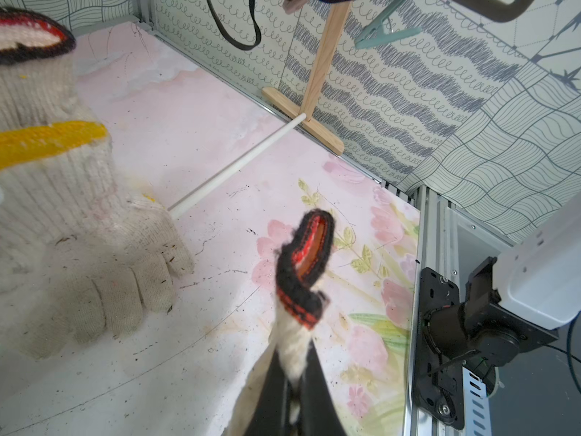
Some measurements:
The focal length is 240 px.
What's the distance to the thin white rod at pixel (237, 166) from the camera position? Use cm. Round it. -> The thin white rod at pixel (237, 166) sits about 39 cm away.
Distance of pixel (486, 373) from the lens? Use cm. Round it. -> 37 cm.
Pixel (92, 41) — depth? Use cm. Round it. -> Somewhere near 43 cm.
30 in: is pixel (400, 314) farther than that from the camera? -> no
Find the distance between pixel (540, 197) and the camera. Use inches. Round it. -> 19 in from the camera.
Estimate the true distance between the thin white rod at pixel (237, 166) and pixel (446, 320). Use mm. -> 364 mm
